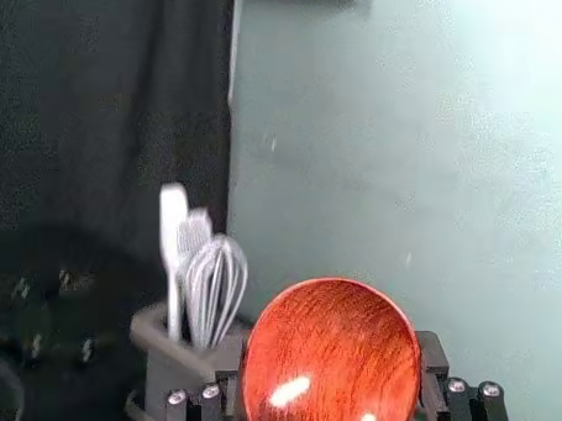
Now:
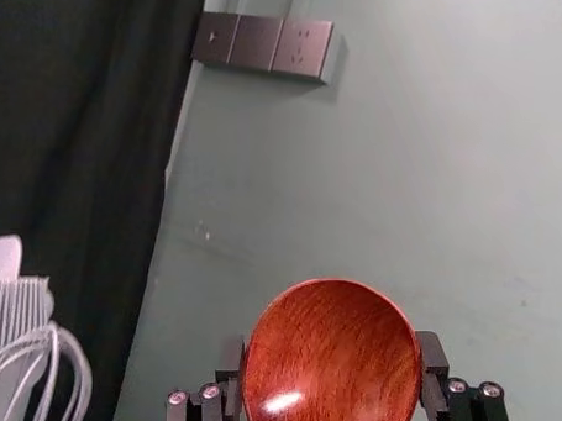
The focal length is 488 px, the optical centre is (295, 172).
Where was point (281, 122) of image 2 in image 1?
[323, 40]
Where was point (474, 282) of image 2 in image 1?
[503, 161]
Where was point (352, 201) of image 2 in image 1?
[394, 104]
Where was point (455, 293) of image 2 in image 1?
[487, 172]
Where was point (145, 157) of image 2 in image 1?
[209, 86]
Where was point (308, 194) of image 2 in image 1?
[354, 101]
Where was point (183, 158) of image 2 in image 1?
[241, 81]
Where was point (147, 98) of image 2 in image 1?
[202, 33]
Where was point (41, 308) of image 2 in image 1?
[205, 232]
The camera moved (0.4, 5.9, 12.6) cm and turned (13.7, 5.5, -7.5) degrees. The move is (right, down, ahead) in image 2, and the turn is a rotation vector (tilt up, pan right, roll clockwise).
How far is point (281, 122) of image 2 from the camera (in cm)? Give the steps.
Same point in image 1: (323, 40)
Lens distortion: small
With the camera's turn undone = (323, 40) rotated by (-13.7, -5.5, 7.5) degrees = (285, 161)
Parallax in y = 161 - 122 = 39 px
Pixels from centre = 161 - 172 = -11 px
Depth = (focal length * move down - pixels from centre * move ahead) / parallax = (488 * 5.9 - (-11) * 12.6) / 39 = (2879.2 - (-138.6)) / 39 = 3017.8 / 39 = 77.4 cm
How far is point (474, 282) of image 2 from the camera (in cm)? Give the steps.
Same point in image 1: (503, 161)
Lens distortion: small
With the camera's turn undone = (503, 161) rotated by (-13.7, -5.5, 7.5) degrees = (447, 302)
Parallax in x = 447 - 474 = -27 px
Pixels from centre = 447 - 295 = 152 px
Depth = (focal length * move right - pixels from centre * move ahead) / parallax = (488 * 0.4 - 152 * 12.6) / (-27) = (195.2 - 1915.2) / (-27) = -1720 / (-27) = 63.7 cm
